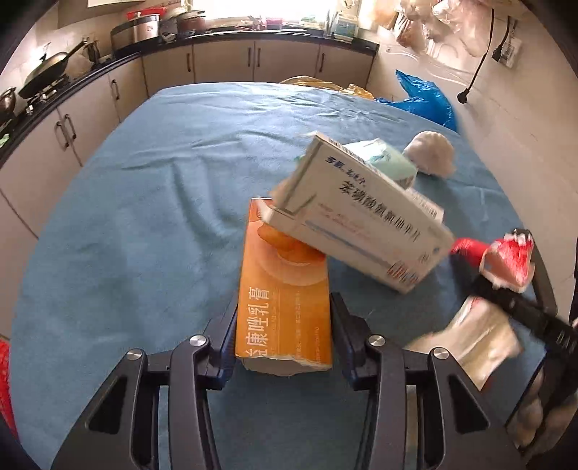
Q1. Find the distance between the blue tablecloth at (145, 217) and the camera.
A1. Looks like 0.151 m.

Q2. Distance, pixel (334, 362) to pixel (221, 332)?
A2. I get 0.068 m.

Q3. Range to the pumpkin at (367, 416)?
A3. This photo doesn't show any pumpkin.

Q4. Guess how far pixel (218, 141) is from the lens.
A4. 0.217 m or so.

